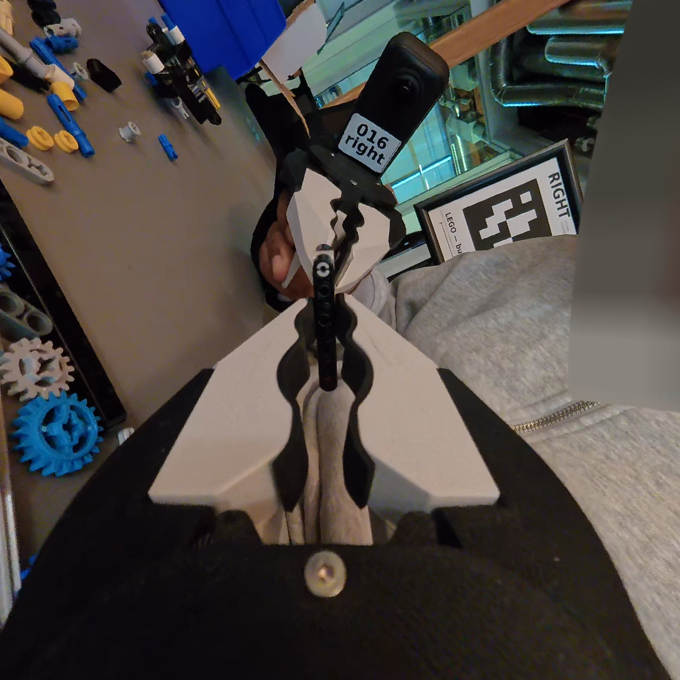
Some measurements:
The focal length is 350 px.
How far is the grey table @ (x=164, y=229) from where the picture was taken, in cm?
18.5 cm

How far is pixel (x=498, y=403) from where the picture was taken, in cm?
25.9 cm

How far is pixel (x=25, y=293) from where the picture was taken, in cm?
9.9 cm

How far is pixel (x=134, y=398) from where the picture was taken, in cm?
12.5 cm

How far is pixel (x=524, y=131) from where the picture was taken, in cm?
367.3 cm

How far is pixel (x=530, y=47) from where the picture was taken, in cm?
308.6 cm

